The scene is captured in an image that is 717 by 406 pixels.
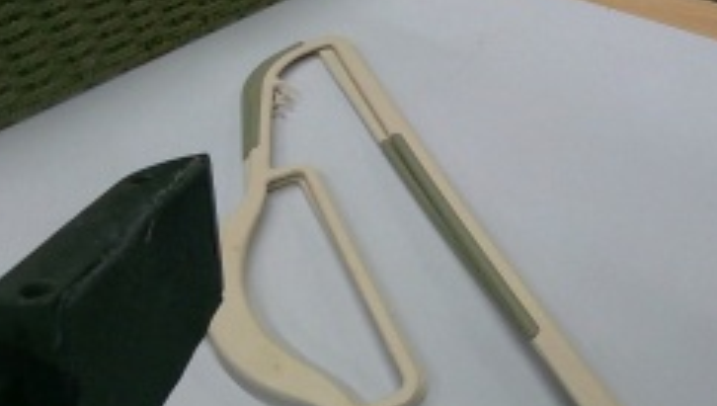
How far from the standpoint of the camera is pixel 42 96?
43.9 centimetres

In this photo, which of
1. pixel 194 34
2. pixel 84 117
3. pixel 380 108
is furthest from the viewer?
pixel 194 34

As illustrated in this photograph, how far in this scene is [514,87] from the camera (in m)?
0.396

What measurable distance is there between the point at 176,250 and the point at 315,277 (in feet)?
0.723

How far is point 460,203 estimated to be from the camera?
12.72 inches

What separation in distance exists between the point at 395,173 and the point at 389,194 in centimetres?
1.7

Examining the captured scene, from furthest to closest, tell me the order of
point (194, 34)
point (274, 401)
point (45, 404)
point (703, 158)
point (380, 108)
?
point (194, 34)
point (380, 108)
point (703, 158)
point (274, 401)
point (45, 404)

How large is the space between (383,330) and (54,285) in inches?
8.54

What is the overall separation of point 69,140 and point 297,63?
0.150 meters

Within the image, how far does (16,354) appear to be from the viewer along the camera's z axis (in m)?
0.066

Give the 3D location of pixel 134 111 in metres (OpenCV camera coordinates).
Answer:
(-0.142, -0.060, 0.430)

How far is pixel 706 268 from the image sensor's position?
0.899 feet

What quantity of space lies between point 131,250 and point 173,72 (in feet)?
1.341

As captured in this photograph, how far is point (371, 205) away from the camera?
33.5 cm

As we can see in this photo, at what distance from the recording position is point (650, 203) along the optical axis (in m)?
0.307

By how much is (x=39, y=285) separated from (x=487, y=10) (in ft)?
1.485

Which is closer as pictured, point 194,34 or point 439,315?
point 439,315

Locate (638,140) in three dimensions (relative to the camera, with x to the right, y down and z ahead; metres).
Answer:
(0.156, -0.034, 0.342)

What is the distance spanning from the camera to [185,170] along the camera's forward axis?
0.300 ft

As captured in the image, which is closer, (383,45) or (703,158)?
(703,158)

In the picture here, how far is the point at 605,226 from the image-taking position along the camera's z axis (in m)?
0.301

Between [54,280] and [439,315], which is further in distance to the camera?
[439,315]

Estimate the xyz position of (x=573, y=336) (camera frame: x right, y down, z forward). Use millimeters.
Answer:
(88, 55, 262)
